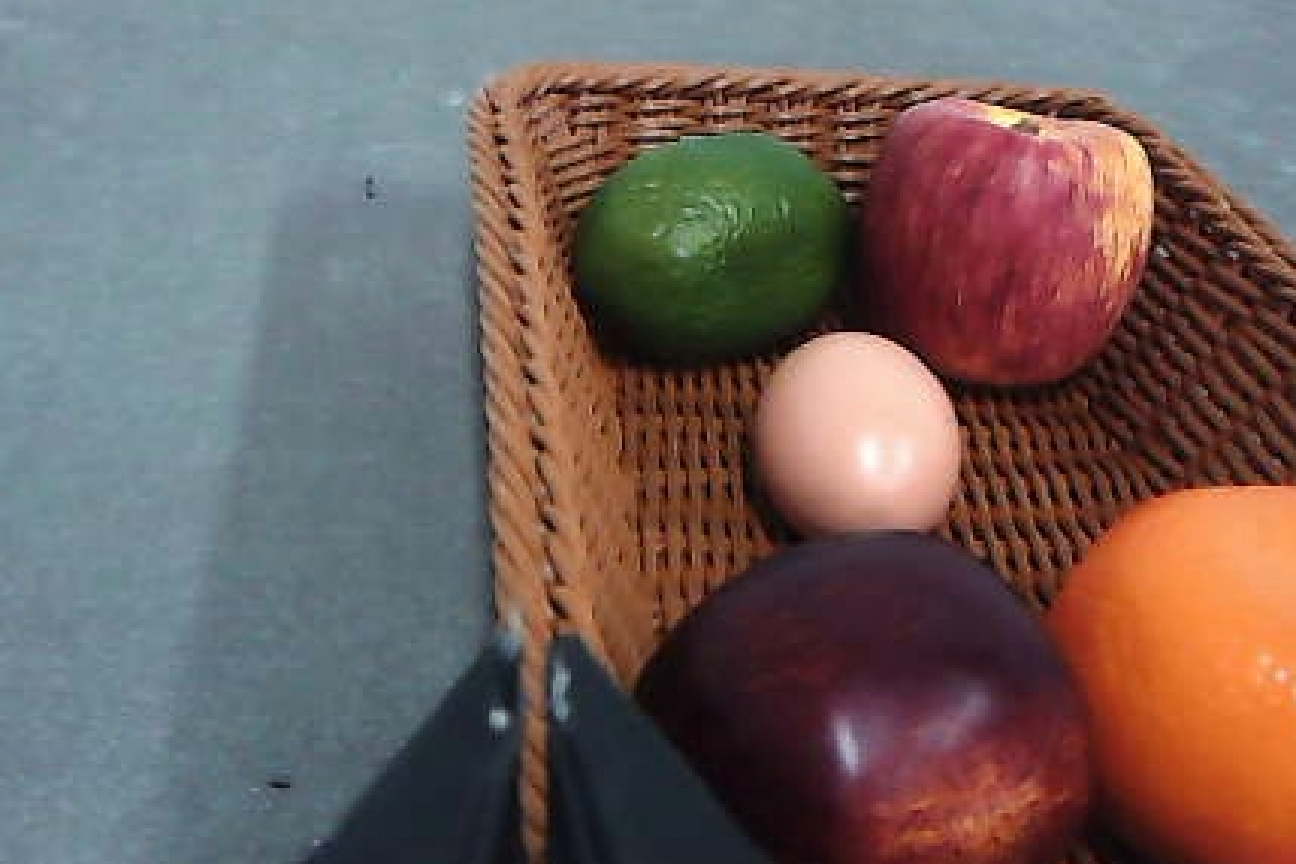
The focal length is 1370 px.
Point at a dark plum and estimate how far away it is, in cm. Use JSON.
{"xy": [877, 726], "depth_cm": 19.3}
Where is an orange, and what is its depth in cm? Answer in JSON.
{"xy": [1279, 687], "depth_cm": 20.7}
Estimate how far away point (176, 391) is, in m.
0.360
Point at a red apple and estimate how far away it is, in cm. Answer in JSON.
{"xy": [1007, 234], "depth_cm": 33.0}
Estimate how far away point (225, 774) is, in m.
0.257
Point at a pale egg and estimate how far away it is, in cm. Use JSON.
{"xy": [862, 433], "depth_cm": 28.4}
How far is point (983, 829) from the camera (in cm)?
19.1
